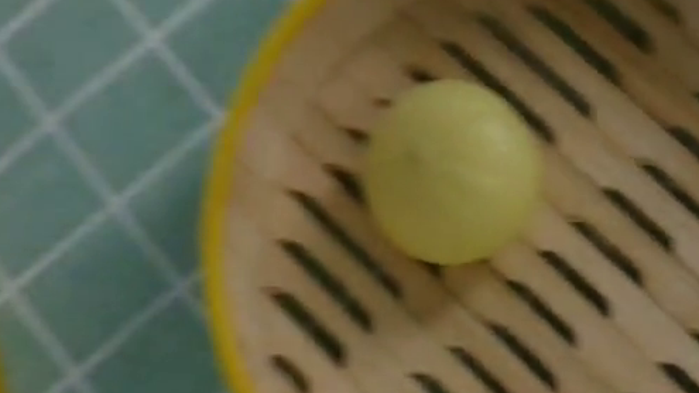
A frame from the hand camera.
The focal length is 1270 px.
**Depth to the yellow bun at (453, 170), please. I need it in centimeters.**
About 37.2 centimeters

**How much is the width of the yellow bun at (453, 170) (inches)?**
About 2.1 inches

